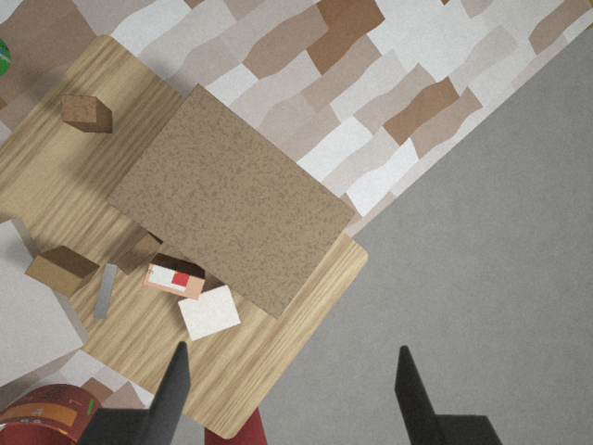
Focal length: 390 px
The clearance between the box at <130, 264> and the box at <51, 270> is 2.2 centimetres.
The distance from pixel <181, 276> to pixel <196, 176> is 10.7 centimetres.
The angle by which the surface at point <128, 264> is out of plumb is 90°.
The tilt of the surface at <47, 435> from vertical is 90°.
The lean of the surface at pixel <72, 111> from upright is 90°.
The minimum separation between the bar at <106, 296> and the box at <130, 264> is 0.5 centimetres.
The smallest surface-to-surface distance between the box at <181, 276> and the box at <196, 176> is 0.9 centimetres.
